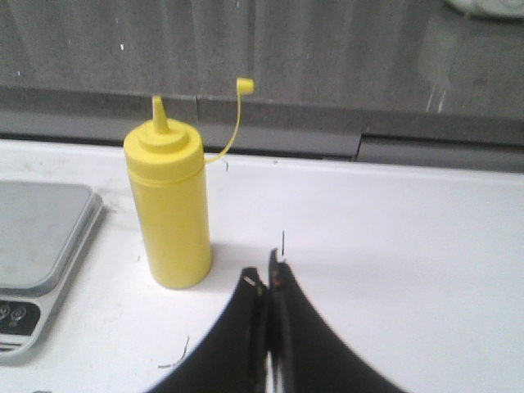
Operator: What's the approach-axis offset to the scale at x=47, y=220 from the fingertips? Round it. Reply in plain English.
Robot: The forward distance from the fingertips along the tool axis to the scale is 0.28 meters.
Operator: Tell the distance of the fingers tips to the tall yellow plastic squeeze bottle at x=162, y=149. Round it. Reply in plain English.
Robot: The gap from the gripper tips to the tall yellow plastic squeeze bottle is around 0.21 meters.
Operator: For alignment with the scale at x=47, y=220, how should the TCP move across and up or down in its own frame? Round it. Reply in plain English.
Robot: The in-plane displacement from the gripper axis to the scale at x=47, y=220 amounts to 0.22 meters left and 0.11 meters down.
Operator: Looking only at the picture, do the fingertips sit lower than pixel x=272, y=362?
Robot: No.
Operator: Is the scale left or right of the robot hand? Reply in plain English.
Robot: In this image, the scale sits on the gripper's left.
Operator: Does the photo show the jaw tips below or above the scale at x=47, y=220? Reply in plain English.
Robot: In the photo, the jaw tips are below the scale at x=47, y=220.
